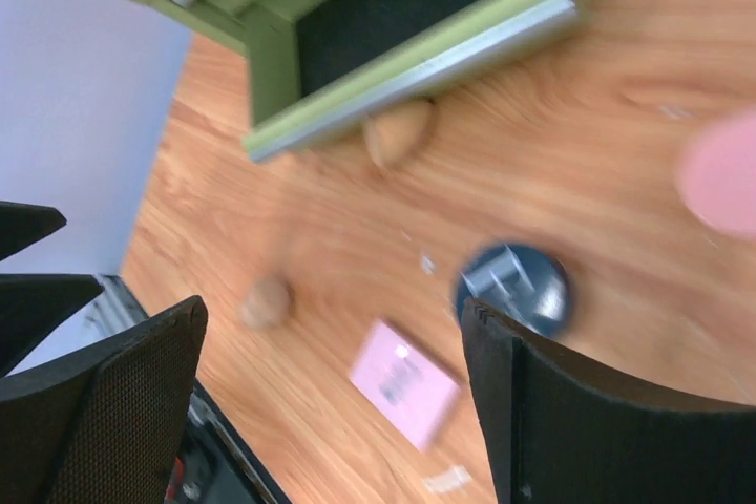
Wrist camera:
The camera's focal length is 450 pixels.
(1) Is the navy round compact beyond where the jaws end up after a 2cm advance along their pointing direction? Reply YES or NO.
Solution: YES
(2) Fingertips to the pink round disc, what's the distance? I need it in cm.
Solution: 18.3
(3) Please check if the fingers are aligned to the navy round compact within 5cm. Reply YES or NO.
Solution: NO
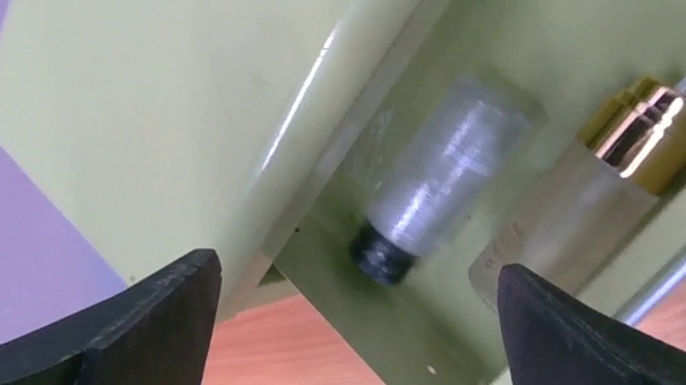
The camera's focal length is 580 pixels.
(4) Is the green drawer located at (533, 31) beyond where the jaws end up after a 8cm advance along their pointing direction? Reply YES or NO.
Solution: YES
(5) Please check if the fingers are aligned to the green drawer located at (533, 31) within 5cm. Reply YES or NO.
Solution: NO
